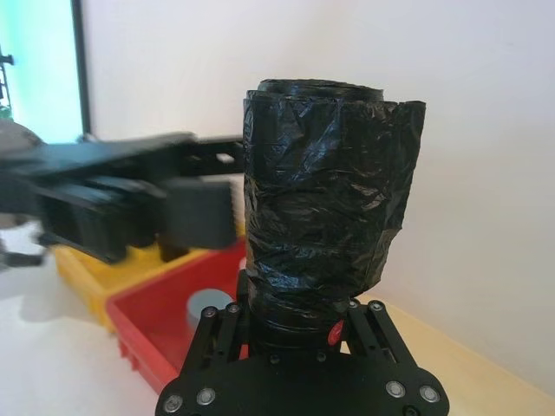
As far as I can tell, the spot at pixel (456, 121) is 38 centimeters from the camera.
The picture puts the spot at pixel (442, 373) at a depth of 39 centimeters.
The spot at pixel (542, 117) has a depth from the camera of 33 centimeters.
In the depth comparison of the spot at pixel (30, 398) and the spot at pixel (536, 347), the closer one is the spot at pixel (30, 398).
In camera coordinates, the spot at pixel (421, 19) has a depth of 38 centimeters.
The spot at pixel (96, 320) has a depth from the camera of 43 centimeters.
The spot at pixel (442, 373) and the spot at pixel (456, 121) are 29 centimeters apart.
